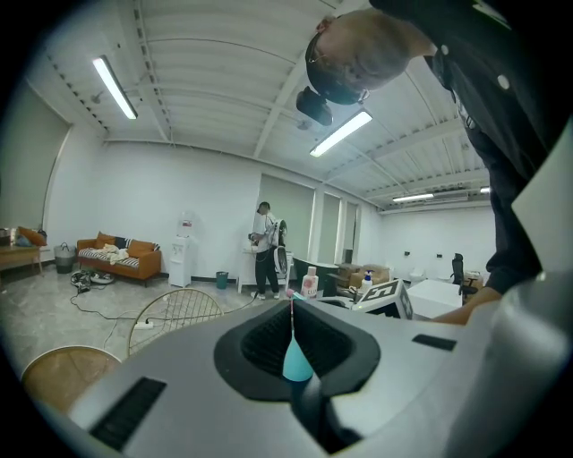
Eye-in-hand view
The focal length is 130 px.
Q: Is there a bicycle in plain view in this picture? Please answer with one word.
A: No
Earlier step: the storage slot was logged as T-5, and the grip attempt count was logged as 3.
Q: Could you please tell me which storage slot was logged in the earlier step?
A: Slot T-5
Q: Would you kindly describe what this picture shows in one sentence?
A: A wide-angle view from a gripper shows a white-walled room with a sofa, a person standing in the background, and another person in dark clothing leaning in close on the right.
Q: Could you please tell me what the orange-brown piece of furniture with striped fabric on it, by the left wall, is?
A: A sofa
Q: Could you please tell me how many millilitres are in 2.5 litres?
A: There are 2,500 millilitres in 2.5 litres.
Q: How far away does the bottle at (310, 284) sit from the point where this was shot in cm? Round it. Say it as you would aloud.
A: forty-nine centimetres
